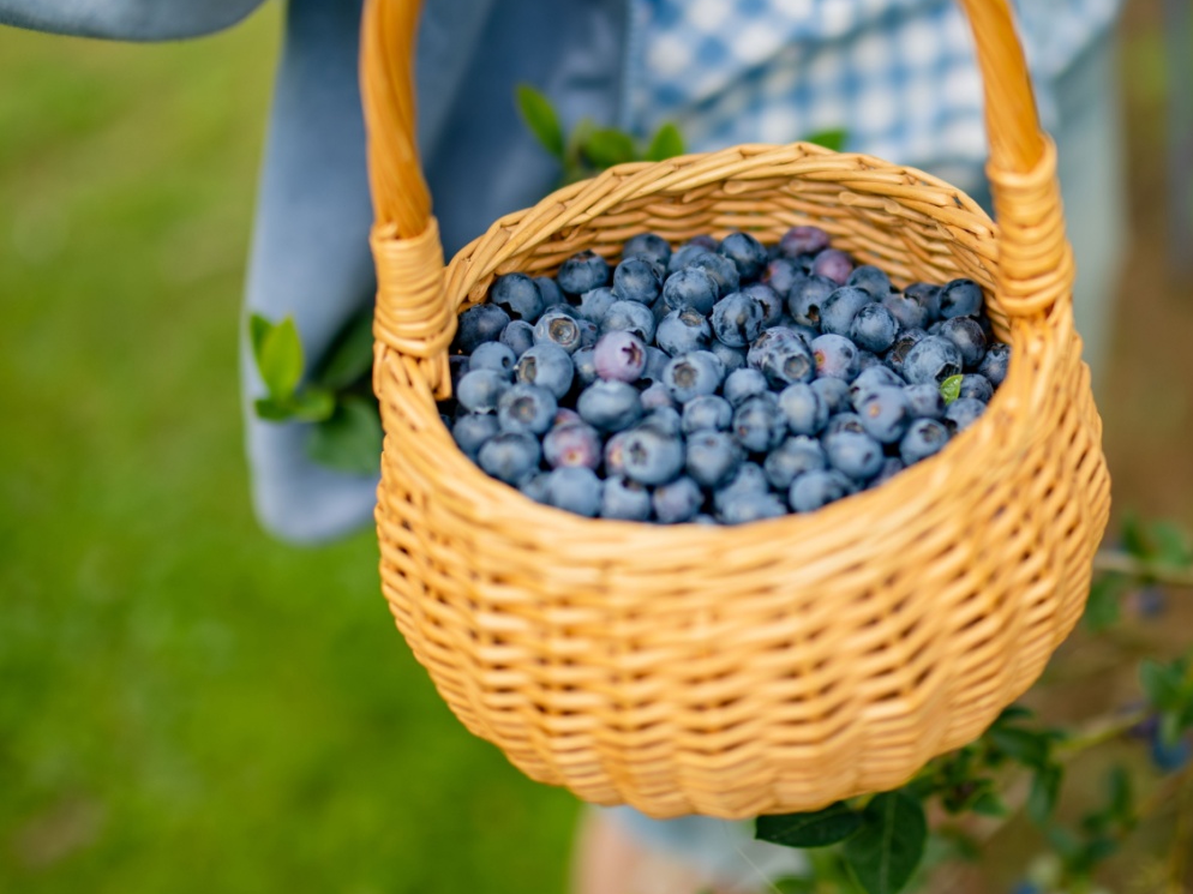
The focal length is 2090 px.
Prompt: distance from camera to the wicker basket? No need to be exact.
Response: Approximately 0.49 m

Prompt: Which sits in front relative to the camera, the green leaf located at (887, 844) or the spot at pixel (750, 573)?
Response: The spot at pixel (750, 573)

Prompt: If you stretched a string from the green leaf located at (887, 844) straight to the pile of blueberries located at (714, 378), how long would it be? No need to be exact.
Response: Approximately 0.14 m

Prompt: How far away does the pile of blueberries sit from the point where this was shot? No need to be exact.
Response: Approximately 0.56 m

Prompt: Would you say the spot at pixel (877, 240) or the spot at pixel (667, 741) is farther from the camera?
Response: The spot at pixel (877, 240)

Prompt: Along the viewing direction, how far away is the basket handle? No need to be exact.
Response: Approximately 0.52 m

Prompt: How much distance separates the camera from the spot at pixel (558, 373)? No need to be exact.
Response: Approximately 0.56 m

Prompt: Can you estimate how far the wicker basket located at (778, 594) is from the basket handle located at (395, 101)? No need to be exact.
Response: Approximately 0.15 m

